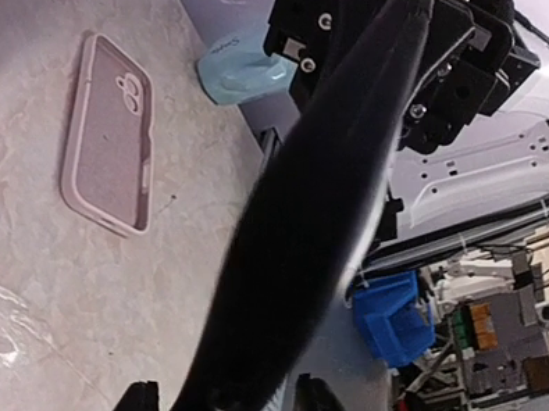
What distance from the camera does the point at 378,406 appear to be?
0.796 meters

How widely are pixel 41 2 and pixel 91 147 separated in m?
0.114

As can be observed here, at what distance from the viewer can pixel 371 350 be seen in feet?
2.761

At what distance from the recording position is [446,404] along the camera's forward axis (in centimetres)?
328.6

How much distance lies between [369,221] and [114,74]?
0.344 meters

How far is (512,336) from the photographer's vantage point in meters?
3.551

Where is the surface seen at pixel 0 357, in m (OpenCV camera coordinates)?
(-0.128, 0.076, 0.201)

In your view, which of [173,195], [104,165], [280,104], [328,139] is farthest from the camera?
[280,104]

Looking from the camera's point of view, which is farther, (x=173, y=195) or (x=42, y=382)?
(x=173, y=195)

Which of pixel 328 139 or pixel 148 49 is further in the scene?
pixel 148 49

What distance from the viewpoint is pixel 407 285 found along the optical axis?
2.555 ft

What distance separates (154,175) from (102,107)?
2.92 inches

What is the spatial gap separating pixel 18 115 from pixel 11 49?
0.046 meters

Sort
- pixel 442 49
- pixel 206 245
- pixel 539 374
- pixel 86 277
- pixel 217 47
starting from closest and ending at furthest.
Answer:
1. pixel 442 49
2. pixel 86 277
3. pixel 206 245
4. pixel 217 47
5. pixel 539 374

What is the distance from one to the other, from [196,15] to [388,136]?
62.2 cm

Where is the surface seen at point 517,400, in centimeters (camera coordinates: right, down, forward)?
(180.3, 145.3, 314.0)

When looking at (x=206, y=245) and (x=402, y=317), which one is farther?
(x=402, y=317)

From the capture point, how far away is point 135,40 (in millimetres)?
411

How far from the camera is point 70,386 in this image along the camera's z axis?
0.237 m

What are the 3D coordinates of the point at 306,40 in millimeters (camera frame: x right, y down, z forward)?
(14, -70, 201)

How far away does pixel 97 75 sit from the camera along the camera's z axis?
0.338 m

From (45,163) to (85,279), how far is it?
0.243 feet

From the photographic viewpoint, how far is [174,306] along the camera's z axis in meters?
0.353
